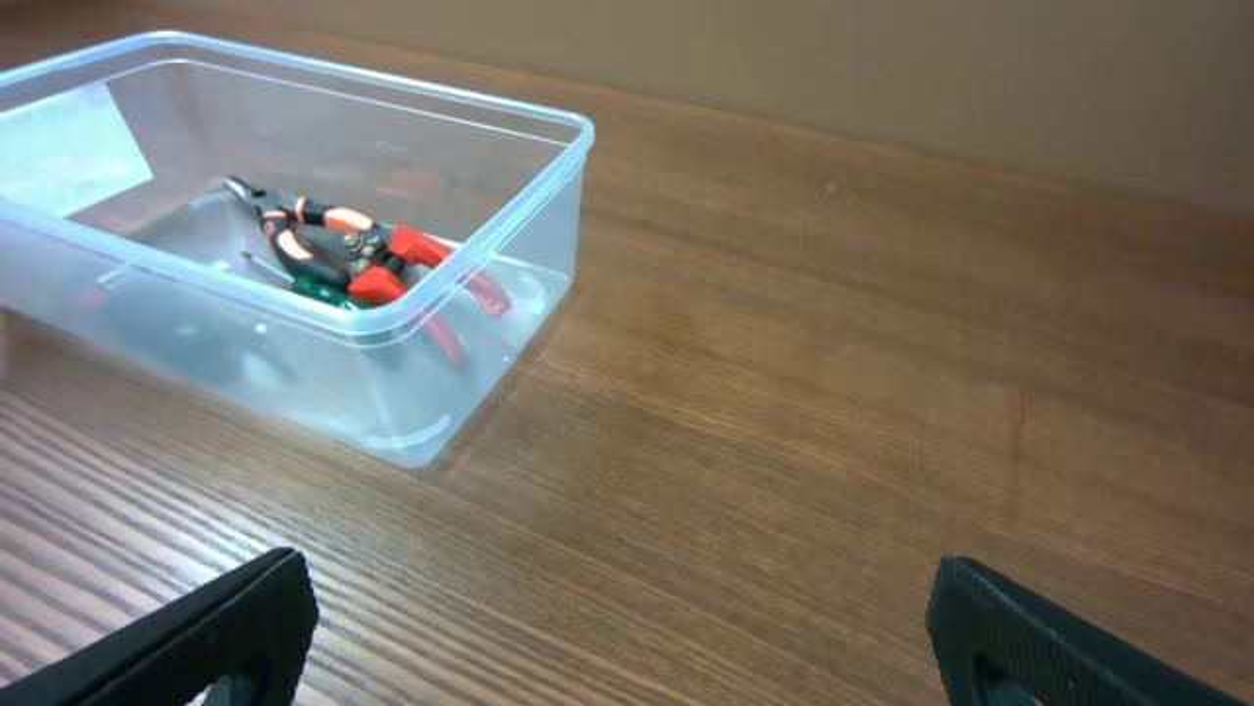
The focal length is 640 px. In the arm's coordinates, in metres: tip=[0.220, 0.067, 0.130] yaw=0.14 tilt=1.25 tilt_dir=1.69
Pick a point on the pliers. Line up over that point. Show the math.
Pliers: at (363, 248)
Where the gripper would land: below the picture
Error right in the picture ~ -0.148 m
Error up in the picture ~ 0.270 m
Picture right, in the arm's axes = (cos(yaw), sin(yaw)) = (cos(0.14), sin(0.14)) = (0.990, 0.140)
Picture up, in the arm's axes = (-sin(yaw), cos(yaw)) = (-0.140, 0.990)
Move = error right * picture right + error up * picture up = -0.148 * (0.990, 0.140) + 0.270 * (-0.140, 0.990) = (-0.184, 0.247) m
New position = tip + move = (0.220, 0.067) + (-0.184, 0.247) = (0.036, 0.314) m
Length of the move = sqrt((-0.184)**2 + 0.247**2) = 0.308 m
Lined up before the move (within 0.02 m)? 0.308 >= 0.02, so no
